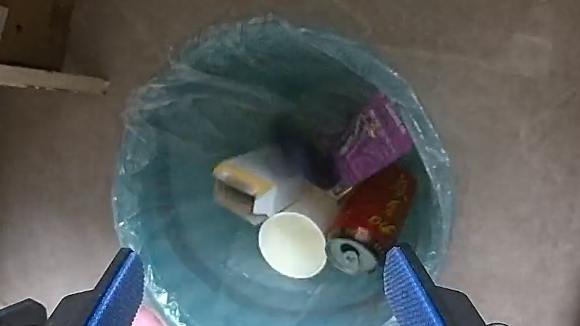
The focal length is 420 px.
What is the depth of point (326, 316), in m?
0.319
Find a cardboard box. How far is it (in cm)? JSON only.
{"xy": [5, 4], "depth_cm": 58.6}
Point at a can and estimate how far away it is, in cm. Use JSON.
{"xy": [369, 220], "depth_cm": 36.5}
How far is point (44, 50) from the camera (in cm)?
68.7
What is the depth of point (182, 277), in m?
0.332
